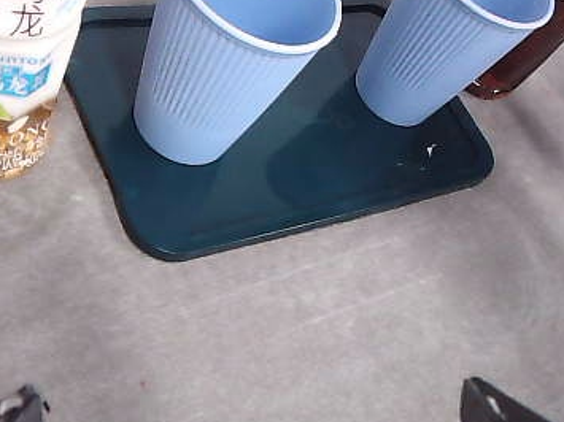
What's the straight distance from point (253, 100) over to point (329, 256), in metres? Looks like 0.109 m.
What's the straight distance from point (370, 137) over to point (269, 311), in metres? Looks like 0.151 m.
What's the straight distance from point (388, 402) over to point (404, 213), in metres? Looks like 0.125 m.
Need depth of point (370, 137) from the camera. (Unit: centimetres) It's roughly 46.5 cm from the lens.
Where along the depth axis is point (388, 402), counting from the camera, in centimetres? Somewhere near 37.4 cm.
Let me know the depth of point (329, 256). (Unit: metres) I'd estimate 0.407 m.
